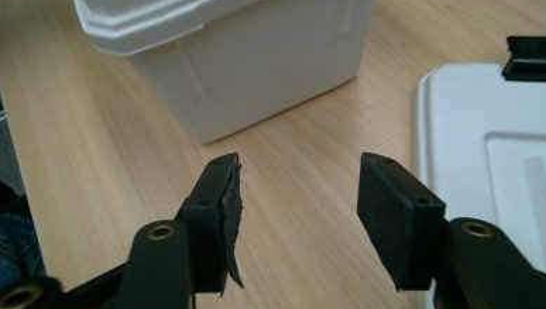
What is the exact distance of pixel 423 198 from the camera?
72mm

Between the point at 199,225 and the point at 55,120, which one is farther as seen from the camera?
the point at 55,120

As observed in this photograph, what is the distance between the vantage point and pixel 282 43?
19.2cm

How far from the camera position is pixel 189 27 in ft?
0.491

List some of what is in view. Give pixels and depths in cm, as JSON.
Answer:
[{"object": "lid", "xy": [486, 147], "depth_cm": 20.3}]

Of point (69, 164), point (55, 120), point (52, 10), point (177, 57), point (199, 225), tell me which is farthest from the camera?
point (52, 10)

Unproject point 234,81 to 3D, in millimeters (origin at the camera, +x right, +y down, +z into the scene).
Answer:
(-25, -48, 203)

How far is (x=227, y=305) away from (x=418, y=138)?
0.572ft

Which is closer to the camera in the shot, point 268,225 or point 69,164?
point 268,225

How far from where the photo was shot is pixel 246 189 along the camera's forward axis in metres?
0.235

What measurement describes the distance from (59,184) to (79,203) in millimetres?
31

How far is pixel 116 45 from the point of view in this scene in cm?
14.6

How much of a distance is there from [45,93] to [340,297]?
340mm

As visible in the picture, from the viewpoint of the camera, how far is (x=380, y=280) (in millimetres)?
194

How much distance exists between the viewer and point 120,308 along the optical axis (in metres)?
0.049

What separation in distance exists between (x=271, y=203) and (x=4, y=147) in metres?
1.405

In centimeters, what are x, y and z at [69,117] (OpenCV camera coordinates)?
(-19.6, -3.5, 29.5)

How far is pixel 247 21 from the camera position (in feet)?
0.549
